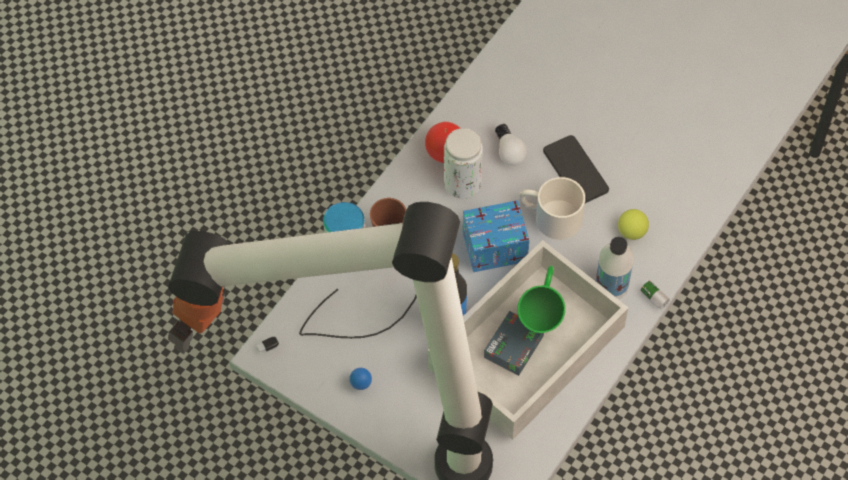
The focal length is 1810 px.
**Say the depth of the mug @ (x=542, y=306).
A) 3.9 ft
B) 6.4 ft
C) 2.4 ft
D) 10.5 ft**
D

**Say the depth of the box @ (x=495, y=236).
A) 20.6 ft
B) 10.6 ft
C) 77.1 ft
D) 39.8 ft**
B

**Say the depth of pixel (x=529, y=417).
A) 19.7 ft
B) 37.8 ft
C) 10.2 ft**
C

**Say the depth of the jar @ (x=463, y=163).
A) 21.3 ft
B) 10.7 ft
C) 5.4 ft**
B

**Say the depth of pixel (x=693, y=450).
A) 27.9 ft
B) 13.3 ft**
B

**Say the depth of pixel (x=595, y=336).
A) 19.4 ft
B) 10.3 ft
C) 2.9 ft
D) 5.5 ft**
B

